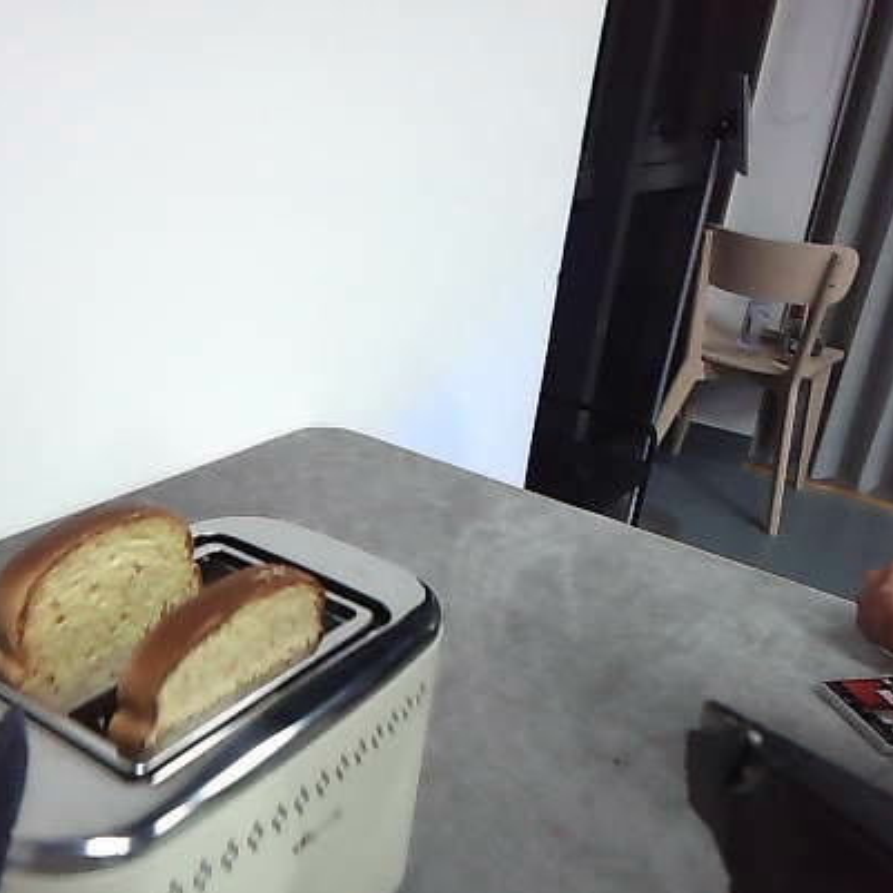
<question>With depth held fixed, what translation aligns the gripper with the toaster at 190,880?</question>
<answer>Roughly 60 mm to the left and 167 mm down.</answer>
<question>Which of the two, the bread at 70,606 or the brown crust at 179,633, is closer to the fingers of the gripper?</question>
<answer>Nearer: the brown crust</answer>
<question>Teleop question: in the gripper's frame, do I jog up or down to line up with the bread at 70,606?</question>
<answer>In the gripper's own frame, pointing straight at the bread at 70,606 requires the gripper to move down.</answer>
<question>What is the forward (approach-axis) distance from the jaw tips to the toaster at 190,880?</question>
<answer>About 177 mm.</answer>
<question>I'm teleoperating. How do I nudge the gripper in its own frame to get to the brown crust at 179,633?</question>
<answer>The hand-frame displacement from the fingertips to the brown crust at 179,633 is 65 mm to the left, 88 mm down and 212 mm forward.</answer>
